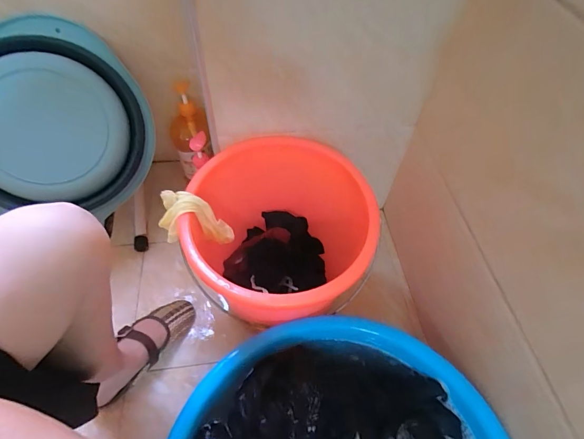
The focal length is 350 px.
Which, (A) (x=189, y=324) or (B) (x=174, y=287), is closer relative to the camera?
(A) (x=189, y=324)

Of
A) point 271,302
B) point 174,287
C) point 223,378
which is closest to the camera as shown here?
point 271,302

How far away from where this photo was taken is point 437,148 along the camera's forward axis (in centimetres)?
69.5

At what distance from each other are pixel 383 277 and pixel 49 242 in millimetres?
646

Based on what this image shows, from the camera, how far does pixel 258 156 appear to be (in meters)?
0.652

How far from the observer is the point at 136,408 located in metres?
0.649

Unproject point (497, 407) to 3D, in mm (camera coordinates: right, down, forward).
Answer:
(311, 284, 528)

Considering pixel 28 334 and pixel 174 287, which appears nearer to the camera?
pixel 28 334

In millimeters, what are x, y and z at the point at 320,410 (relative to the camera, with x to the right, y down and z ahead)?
(43, 292, 533)

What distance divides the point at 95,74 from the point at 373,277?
69.9cm

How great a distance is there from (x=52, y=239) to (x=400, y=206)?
736 millimetres

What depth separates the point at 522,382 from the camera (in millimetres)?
478

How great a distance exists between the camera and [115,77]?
2.243ft

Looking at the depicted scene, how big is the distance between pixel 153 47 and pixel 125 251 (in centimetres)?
46.0

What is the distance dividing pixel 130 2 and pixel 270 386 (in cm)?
74.1

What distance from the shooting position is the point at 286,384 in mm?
541

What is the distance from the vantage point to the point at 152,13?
2.172 feet

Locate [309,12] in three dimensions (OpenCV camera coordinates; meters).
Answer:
(0.031, -0.371, 0.626)

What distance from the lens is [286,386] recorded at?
21.27 inches

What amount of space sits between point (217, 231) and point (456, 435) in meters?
0.490

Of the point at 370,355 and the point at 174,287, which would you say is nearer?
the point at 370,355

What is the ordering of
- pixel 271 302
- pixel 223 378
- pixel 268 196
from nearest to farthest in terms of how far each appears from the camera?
pixel 271 302
pixel 223 378
pixel 268 196

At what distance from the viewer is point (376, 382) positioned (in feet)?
1.837
